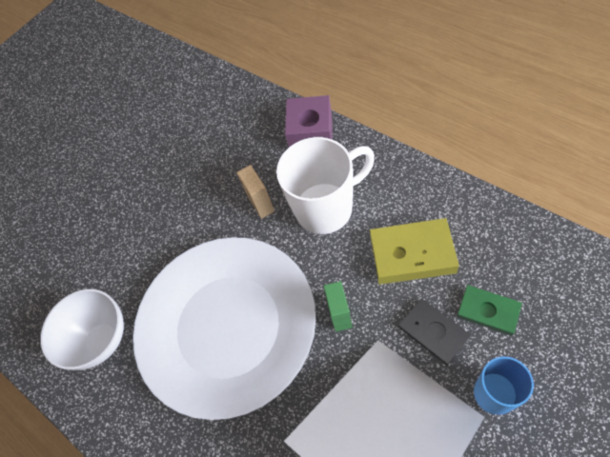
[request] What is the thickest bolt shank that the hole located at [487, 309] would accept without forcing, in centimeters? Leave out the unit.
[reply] 2.0
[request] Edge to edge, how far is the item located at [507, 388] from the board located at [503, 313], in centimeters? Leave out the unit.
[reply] 4.7
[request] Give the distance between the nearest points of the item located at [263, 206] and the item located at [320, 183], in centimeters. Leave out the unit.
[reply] 2.4
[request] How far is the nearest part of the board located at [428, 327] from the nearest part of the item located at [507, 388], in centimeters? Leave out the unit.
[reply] 3.3
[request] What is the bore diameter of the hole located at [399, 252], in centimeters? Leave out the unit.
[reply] 1.7
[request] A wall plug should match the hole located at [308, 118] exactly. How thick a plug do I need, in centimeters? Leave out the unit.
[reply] 3.1
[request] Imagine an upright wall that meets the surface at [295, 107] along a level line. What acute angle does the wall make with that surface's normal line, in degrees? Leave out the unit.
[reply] 0
